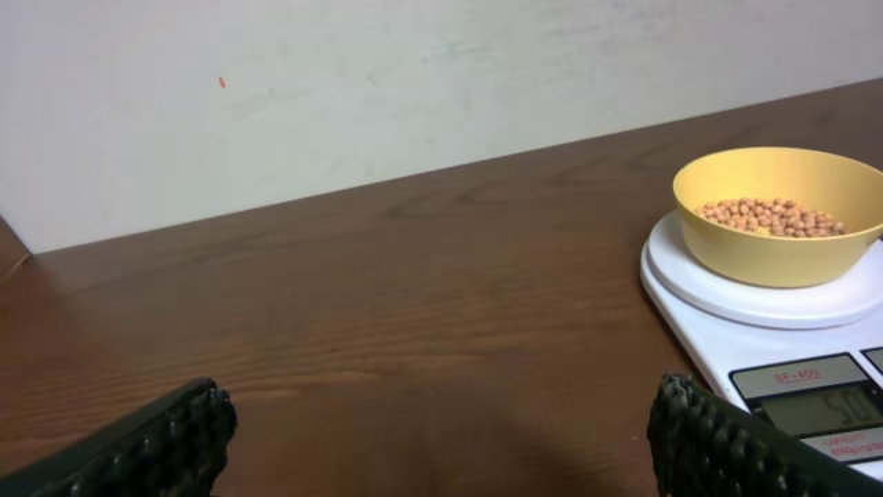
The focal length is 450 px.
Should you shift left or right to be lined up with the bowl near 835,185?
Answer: Looks like right.
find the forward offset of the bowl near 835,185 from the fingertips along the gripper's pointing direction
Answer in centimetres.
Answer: I'd say 21.6 centimetres.
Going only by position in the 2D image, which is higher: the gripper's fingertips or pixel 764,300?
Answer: Pixel 764,300 is higher in the 2D image.
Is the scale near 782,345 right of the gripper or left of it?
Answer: Going by the photo, right.
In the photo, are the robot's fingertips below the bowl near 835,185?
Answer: Yes.
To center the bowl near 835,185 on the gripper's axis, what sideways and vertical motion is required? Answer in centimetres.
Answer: Move 26.2 centimetres right and 2.0 centimetres down.
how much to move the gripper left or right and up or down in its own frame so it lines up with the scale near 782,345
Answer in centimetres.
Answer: You'd move 19.5 centimetres right and 9.0 centimetres down.
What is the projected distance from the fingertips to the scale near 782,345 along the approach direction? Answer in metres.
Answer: Roughly 0.135 metres ahead of the tips.
